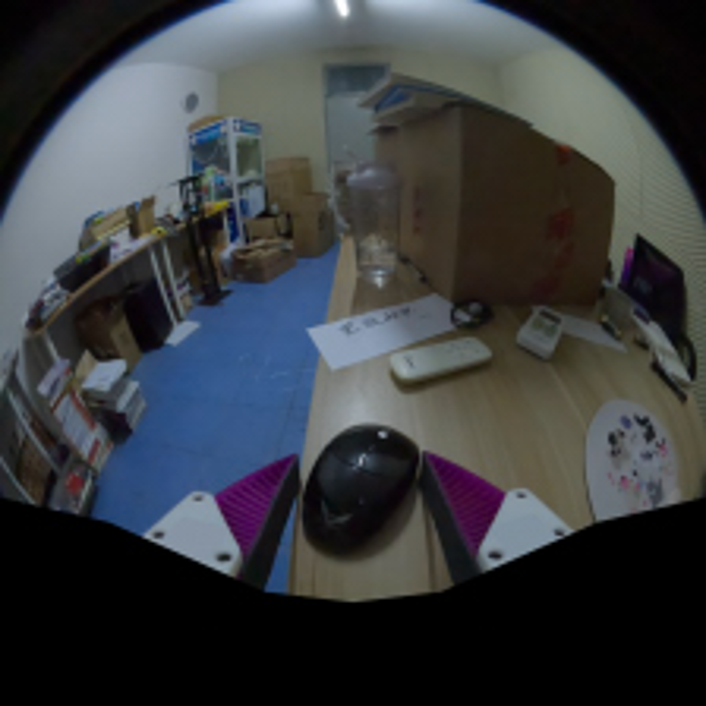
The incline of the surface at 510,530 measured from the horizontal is 37 degrees.
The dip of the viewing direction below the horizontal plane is 38 degrees.
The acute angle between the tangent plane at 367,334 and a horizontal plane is 1 degree.
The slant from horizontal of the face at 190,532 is 35 degrees.
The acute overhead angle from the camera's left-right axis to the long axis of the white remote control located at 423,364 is 16 degrees.
